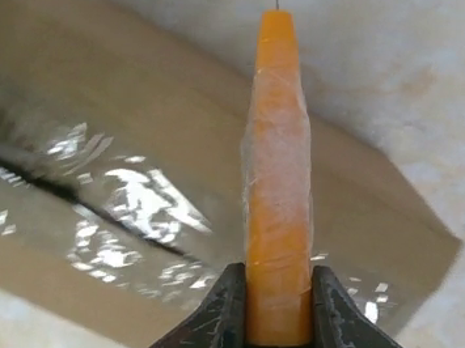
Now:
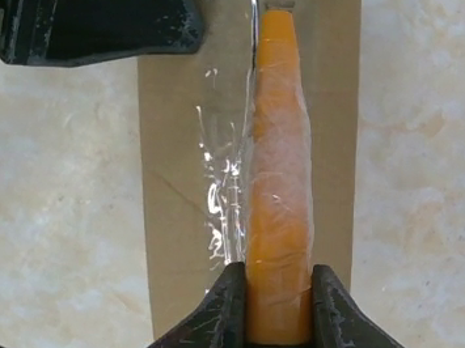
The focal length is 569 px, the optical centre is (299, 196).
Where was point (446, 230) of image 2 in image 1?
[445, 218]
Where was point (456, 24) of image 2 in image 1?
out of view
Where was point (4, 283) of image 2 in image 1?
out of view
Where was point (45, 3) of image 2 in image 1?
moved
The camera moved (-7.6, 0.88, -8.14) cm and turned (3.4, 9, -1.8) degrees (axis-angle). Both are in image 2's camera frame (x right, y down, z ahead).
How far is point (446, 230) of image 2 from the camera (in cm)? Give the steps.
Same point in image 1: (445, 218)
Lens distortion: small
With the camera's turn undone = (445, 218) rotated by (-3.4, -9, 1.8) degrees = (352, 254)
Shift in x = 352 - 446 = -94 px
Pixels from centre = 352 - 299 = 53 px
Depth = (focal length × move right - pixels from centre × move ahead) / shift = (569 × (-7.6) - 53 × (-8.14)) / (-94) = (-4324.4 - (-431.42)) / (-94) = -3892.98 / (-94) = 41.4 cm
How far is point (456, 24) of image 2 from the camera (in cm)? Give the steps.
Same point in image 1: out of view, so can't triangulate
Depth by eye ≈ 38.0 cm
